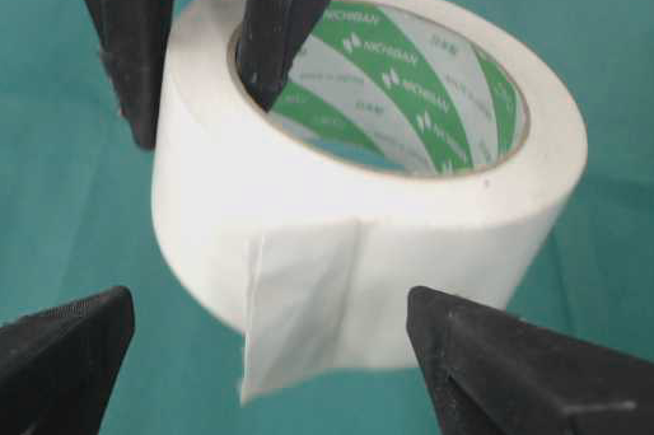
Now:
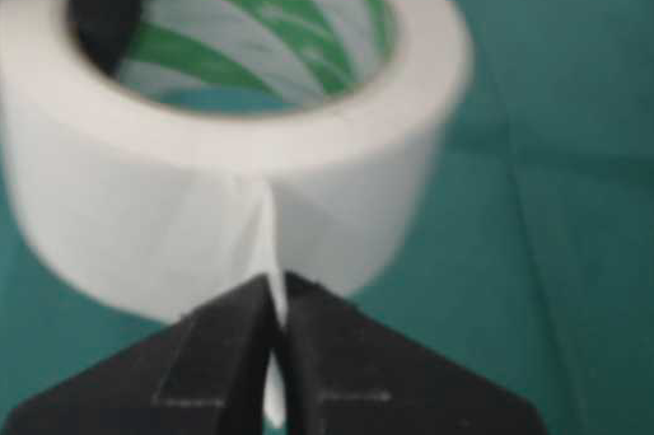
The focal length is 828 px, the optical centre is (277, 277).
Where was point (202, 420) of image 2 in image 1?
on the gripper
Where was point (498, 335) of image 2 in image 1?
hidden
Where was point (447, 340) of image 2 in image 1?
hidden
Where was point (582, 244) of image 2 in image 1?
[623, 293]
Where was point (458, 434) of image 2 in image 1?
on the gripper
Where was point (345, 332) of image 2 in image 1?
on the gripper
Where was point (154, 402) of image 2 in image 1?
on the gripper
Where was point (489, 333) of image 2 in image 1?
hidden
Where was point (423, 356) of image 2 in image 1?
on the gripper
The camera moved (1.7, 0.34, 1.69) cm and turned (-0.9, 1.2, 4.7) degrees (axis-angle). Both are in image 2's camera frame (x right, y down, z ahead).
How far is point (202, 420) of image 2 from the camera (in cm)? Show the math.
Same point in image 1: it moves with the camera, so can't triangulate
Depth ≈ 8.8 cm
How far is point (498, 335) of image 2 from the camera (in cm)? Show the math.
Same point in image 1: hidden, so can't triangulate
Depth ≈ 37.9 cm
